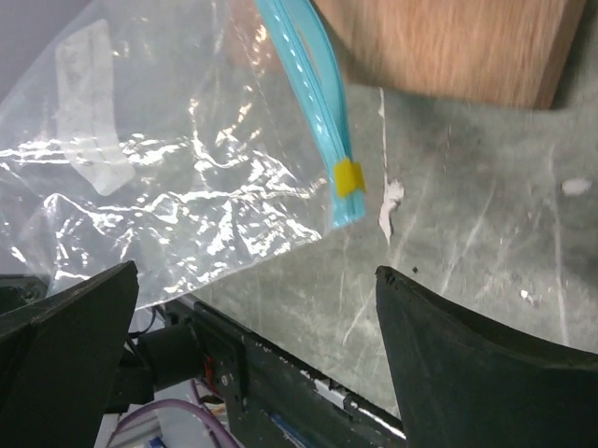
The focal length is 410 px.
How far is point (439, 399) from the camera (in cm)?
9.2
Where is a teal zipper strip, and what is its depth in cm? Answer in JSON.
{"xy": [291, 19], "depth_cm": 18.2}
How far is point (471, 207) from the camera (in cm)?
17.3
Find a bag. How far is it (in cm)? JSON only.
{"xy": [159, 154], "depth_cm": 25.0}
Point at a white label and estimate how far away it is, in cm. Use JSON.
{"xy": [85, 70], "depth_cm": 25.1}
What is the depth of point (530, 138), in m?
0.149
